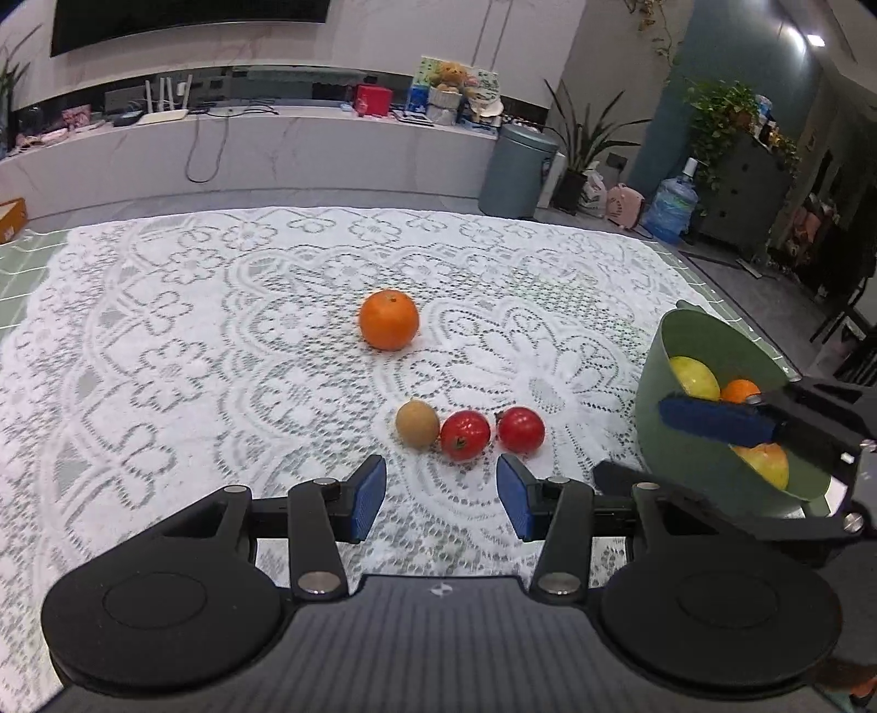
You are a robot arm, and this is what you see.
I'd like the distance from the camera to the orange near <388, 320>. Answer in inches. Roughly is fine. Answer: It's about 11 in away.
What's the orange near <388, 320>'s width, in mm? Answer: 43 mm, roughly.
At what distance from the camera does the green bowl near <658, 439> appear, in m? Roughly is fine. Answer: Roughly 0.25 m.
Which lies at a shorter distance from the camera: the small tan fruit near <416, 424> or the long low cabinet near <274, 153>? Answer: The small tan fruit is closest.
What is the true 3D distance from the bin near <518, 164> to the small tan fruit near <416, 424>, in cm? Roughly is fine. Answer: approx 154 cm
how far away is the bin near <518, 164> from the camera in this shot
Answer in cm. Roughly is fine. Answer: 148 cm from the camera.
